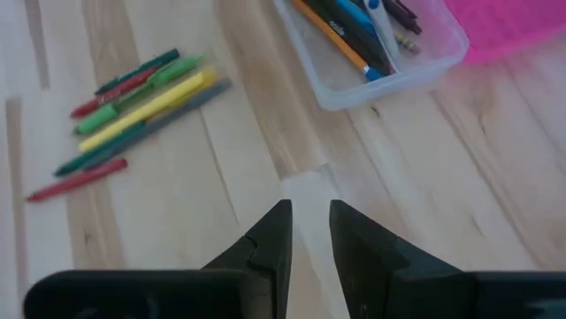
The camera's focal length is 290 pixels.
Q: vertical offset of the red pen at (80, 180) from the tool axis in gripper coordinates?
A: down by 4.4cm
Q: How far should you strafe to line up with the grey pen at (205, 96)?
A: left by 8.4cm
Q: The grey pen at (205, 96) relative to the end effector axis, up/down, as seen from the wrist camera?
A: up by 2.0cm
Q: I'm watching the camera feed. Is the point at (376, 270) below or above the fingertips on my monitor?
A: below
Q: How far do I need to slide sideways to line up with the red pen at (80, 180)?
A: left by 18.6cm
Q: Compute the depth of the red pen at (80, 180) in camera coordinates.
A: 24.4cm
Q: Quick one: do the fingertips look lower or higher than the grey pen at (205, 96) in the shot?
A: lower
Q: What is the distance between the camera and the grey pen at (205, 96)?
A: 26.6cm
